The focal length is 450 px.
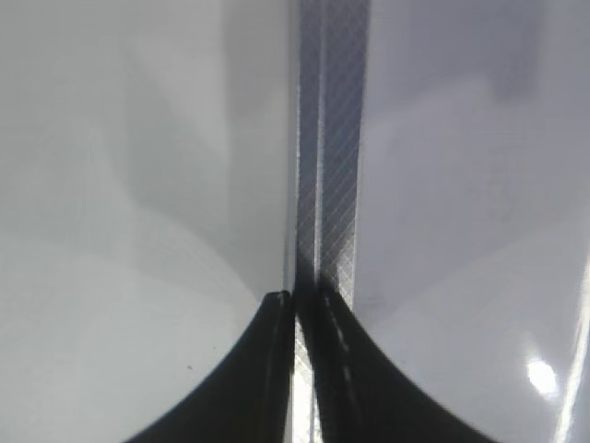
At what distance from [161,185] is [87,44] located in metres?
0.036

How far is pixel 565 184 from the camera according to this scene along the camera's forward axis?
11.2 cm

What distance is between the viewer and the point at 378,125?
102 millimetres

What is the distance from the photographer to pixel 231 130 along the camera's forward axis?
0.113 m

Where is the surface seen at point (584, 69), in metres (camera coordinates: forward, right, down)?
(0.105, 0.066, -0.031)

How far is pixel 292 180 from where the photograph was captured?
0.357 ft

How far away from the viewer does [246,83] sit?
11.0cm

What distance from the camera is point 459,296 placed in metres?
0.117

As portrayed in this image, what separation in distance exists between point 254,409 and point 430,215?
0.206ft

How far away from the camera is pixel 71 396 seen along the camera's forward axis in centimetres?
13.1

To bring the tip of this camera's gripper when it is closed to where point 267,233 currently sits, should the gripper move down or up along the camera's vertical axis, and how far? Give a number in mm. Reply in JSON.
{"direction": "up", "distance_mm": 28}

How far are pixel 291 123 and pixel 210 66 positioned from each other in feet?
0.079

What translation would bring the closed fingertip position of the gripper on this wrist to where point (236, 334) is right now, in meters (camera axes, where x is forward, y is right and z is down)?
(0.010, -0.020, 0.001)

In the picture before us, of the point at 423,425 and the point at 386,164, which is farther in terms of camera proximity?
the point at 386,164

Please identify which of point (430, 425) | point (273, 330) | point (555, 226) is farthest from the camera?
point (555, 226)

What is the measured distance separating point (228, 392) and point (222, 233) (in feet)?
0.174

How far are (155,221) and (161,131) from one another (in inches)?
0.93

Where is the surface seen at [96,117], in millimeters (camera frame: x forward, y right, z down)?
(110, -48, -21)

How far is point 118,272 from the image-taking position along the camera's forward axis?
121 millimetres

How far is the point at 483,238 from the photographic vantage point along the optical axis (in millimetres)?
113

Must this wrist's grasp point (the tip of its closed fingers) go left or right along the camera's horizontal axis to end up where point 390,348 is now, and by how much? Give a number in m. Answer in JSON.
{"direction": "right", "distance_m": 0.022}

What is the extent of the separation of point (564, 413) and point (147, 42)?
0.153m

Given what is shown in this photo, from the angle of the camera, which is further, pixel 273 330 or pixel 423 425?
pixel 273 330

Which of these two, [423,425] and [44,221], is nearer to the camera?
[423,425]

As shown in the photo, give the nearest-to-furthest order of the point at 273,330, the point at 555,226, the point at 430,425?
1. the point at 430,425
2. the point at 273,330
3. the point at 555,226

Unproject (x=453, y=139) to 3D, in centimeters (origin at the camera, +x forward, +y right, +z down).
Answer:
(10.5, 3.6, -1.5)

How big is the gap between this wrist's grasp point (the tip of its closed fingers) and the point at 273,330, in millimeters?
28
